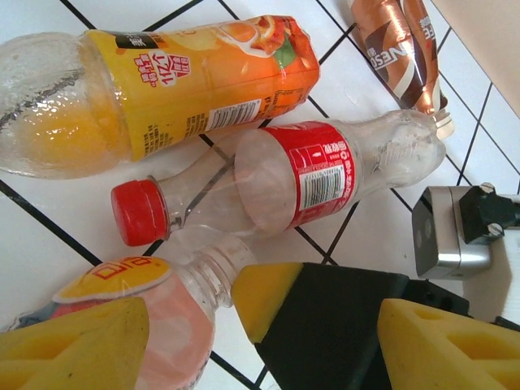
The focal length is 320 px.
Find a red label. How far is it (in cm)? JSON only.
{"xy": [318, 152], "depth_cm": 17.6}
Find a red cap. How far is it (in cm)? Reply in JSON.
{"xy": [138, 202], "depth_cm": 14.1}
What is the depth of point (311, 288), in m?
0.117
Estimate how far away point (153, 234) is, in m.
0.141
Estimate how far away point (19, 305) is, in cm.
14.8
